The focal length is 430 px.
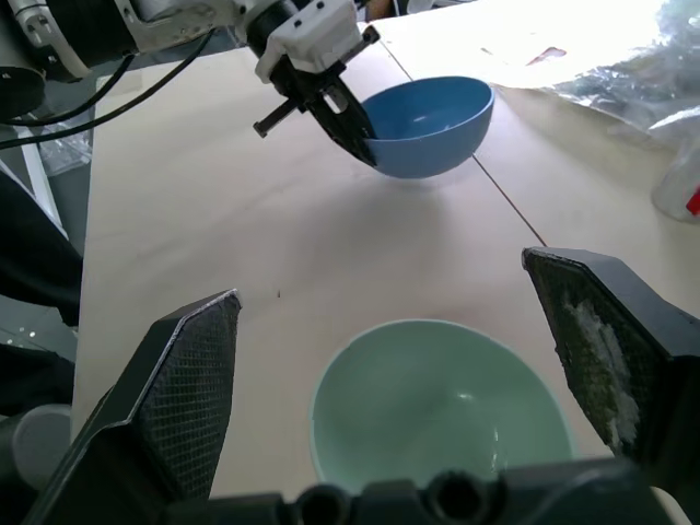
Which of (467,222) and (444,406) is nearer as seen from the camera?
(444,406)

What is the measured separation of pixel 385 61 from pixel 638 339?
24.79 inches

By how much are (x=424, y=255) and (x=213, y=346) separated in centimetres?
28.0

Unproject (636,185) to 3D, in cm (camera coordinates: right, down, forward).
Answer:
(27.2, -7.2, 39.9)

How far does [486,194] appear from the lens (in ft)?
1.309

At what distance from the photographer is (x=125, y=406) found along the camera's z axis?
61 mm

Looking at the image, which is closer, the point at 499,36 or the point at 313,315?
the point at 313,315

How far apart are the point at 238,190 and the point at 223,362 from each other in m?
0.374

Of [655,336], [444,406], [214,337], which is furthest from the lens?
[444,406]

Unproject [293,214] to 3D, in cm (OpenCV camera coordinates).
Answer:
(-4.8, -4.4, 40.8)

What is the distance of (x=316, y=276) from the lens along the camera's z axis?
0.355 metres

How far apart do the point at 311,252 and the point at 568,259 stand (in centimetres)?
30.0

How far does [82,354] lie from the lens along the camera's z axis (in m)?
0.329

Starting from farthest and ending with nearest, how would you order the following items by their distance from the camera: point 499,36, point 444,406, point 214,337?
point 499,36
point 444,406
point 214,337

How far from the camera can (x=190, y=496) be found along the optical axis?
68 millimetres

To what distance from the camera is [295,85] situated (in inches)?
12.25

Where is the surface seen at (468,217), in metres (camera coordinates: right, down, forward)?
(0.110, -0.040, 0.380)

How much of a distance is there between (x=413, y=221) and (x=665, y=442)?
0.321 meters

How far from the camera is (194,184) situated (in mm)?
454

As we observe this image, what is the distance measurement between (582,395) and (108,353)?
0.337 m

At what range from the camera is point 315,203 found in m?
0.414

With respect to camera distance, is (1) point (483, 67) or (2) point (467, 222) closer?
(2) point (467, 222)

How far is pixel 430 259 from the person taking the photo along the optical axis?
34.7 cm
